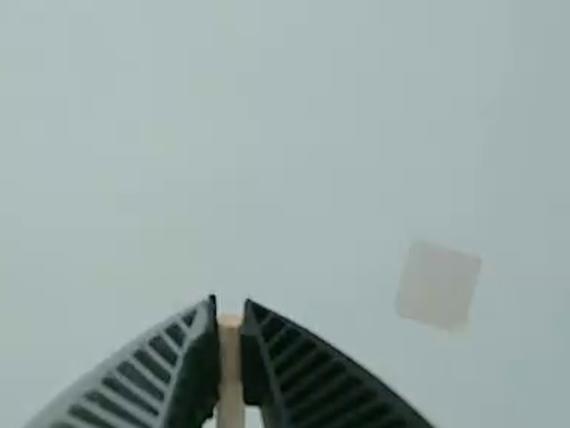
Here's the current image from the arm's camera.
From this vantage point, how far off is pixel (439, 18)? 467 mm
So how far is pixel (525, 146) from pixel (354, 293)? 163 mm
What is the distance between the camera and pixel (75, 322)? 456 mm
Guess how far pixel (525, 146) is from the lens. 488 mm
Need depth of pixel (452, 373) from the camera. 498 mm
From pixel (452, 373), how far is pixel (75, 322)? 271 mm
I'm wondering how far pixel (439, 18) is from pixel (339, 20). 69 mm
